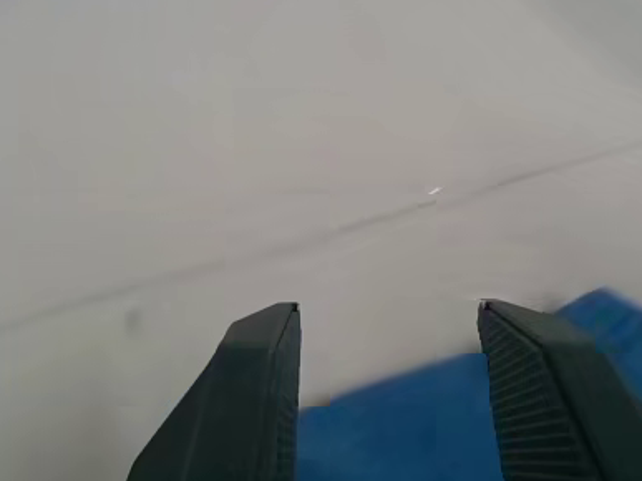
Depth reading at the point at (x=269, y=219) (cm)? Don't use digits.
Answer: Twenty-one centimetres.
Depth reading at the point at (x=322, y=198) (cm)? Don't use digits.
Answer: Twenty-two centimetres.
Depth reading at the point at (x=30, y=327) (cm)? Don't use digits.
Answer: Seventeen centimetres.
